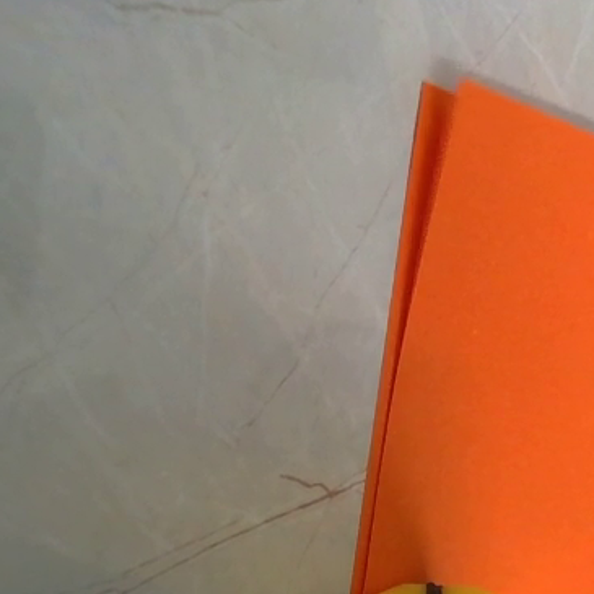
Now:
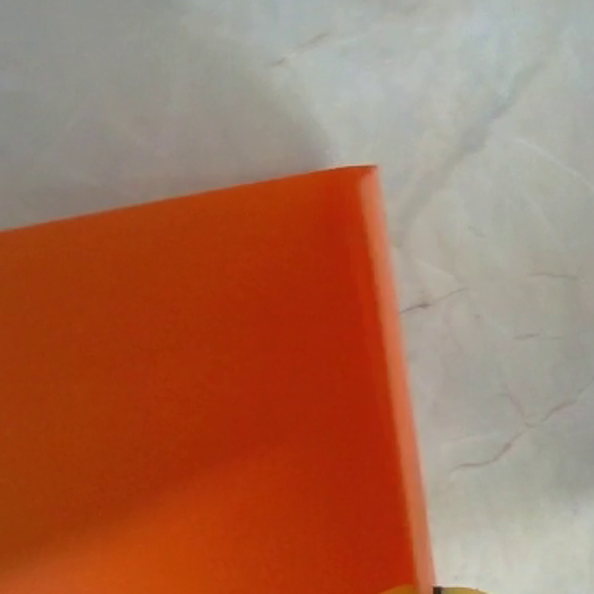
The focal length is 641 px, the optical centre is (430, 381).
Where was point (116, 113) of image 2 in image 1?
[540, 37]
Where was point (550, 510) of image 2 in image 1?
out of view
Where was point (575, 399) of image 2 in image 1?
out of view
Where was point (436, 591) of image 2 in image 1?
on the gripper
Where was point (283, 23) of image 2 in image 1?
out of view
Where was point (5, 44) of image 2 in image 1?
out of view
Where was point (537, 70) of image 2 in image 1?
out of view
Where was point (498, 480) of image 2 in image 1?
out of view
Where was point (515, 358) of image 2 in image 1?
out of view
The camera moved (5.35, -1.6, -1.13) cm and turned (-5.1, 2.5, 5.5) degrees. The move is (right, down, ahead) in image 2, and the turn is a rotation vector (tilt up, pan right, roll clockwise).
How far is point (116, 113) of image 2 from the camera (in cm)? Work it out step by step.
Same point in image 1: (540, 37)
Lens distortion: small
Corrected for the turn = (540, 37) rotated by (5.1, -2.5, -5.5) degrees = (479, -46)
Shift in x = 479 - 116 = 363 px
Pixels from centre = 479 - 430 = 49 px
Depth = (focal length · move right - pixels from centre · move ahead) / shift = (641 · 5.35 - 49 · (-1.13)) / 363 = (3429.35 - (-55.37)) / 363 = 3484.72 / 363 = 9.6 cm
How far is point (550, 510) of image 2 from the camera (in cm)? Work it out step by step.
Same point in image 1: out of view, so can't triangulate
Estimated depth ≈ 20.4 cm
